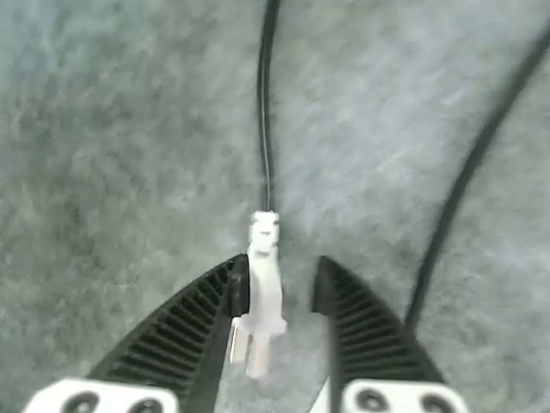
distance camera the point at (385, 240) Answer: The point at (385, 240) sits about 14.0 cm away.
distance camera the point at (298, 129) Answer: The point at (298, 129) sits about 13.1 cm away.
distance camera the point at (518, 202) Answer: The point at (518, 202) sits about 13.8 cm away.
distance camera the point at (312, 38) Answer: The point at (312, 38) sits about 12.6 cm away.
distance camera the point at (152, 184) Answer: The point at (152, 184) sits about 13.4 cm away.
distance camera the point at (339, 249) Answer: The point at (339, 249) sits about 14.0 cm away.
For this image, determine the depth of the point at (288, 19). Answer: Roughly 12.4 cm from the viewpoint.
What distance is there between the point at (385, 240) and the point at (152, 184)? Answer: Approximately 8.4 cm.
